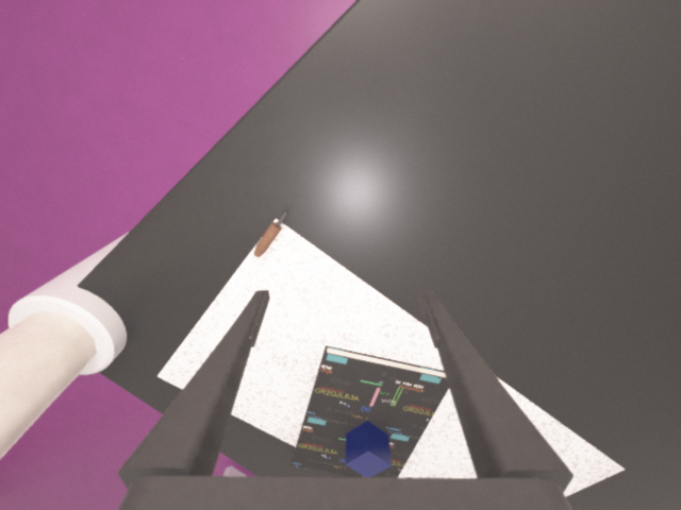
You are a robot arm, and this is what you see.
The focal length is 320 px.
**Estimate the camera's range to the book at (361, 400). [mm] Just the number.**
319

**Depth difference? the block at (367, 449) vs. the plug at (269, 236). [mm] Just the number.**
62

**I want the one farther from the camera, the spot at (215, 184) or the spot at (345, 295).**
spot at (345, 295)

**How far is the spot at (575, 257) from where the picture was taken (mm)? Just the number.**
253

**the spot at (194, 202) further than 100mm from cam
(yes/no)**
yes

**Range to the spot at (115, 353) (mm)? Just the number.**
297

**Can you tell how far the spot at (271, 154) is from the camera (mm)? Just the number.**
226

